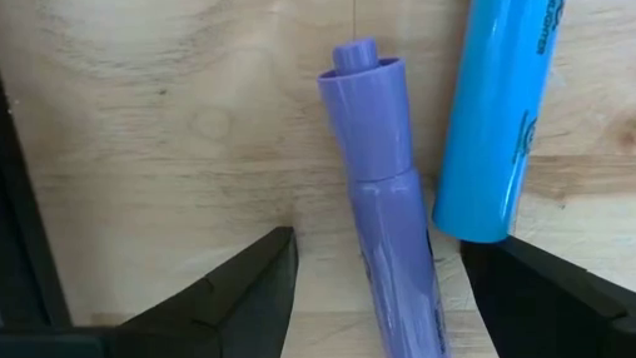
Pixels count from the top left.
- Need depth of the purple marker near column 382, row 207 from the camera.
1. 4 cm 2. 8 cm
- 2.
- dist the surface at column 172, row 230 to the purple marker near column 382, row 207?
1. 5 cm 2. 8 cm 3. 12 cm
- 1.
- From this vantage point, how far off is the surface at column 313, row 292?
1. 17 cm 2. 11 cm
- 2.
- Say the depth of the surface at column 172, row 230.
1. 10 cm 2. 18 cm
- 1.
- Estimate the real-world distance between the surface at column 536, row 198 and the surface at column 403, row 217.
1. 4 cm 2. 2 cm
- 1.
- What's the distance between the surface at column 64, row 36 and the surface at column 313, row 292?
1. 11 cm 2. 8 cm 3. 6 cm
- 2.
